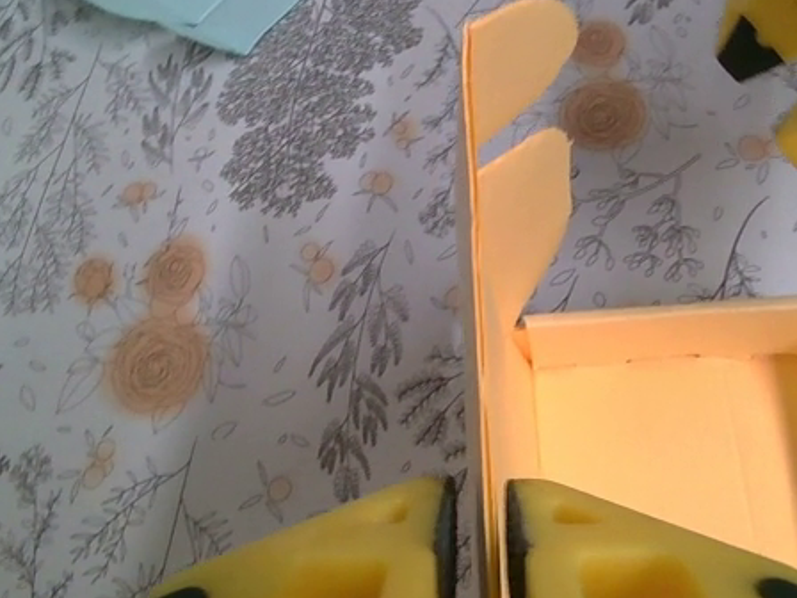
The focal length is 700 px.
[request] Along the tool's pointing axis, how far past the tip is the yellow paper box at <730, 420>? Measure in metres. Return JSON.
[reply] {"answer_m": 0.124}
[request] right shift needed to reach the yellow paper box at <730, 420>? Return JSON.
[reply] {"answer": true}
